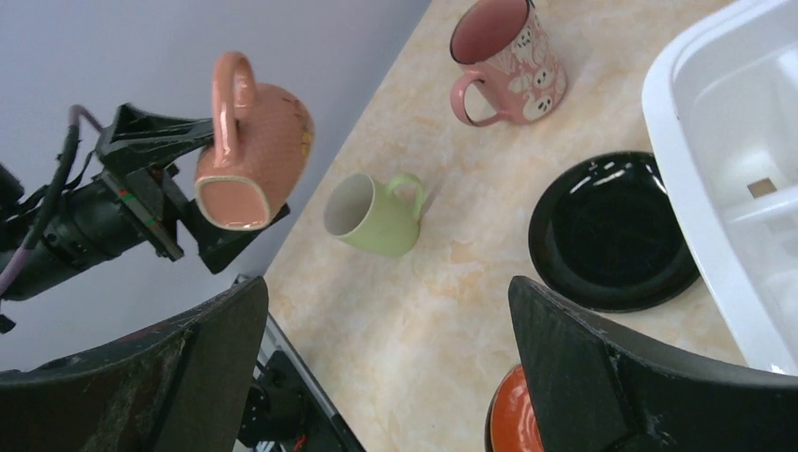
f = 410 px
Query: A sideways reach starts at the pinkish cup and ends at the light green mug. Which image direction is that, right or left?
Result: left
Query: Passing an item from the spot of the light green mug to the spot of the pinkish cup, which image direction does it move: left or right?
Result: right
